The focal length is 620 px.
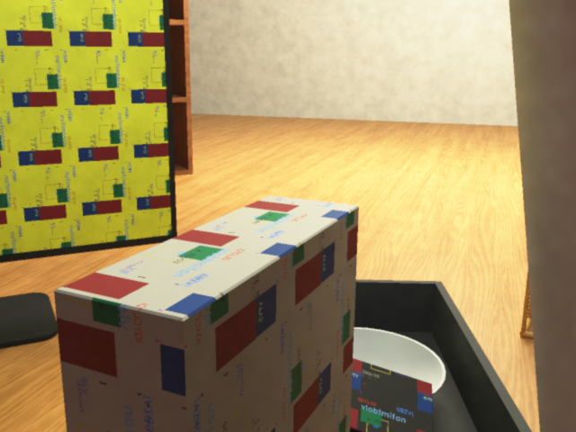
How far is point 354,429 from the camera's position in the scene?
52.8 cm

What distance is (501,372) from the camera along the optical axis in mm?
772

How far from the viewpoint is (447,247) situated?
126.2 centimetres

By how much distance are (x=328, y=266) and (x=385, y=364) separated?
47.9cm

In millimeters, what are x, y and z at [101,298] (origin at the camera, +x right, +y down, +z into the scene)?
(-65, 28, 214)

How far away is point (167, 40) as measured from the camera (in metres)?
0.888

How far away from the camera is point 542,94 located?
0.703 ft

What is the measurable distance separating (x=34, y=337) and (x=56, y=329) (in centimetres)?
3.2

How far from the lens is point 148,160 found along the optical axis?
3.006 ft

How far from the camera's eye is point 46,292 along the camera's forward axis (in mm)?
1000

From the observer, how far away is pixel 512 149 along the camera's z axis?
2517 millimetres

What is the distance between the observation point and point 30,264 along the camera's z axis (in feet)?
3.705

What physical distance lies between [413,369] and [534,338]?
501mm

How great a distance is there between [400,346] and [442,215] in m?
0.787

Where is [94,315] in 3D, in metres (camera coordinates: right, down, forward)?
(-0.067, 0.035, 0.215)

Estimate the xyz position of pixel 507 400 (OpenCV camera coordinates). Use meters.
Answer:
(0.197, 0.166, 0.569)
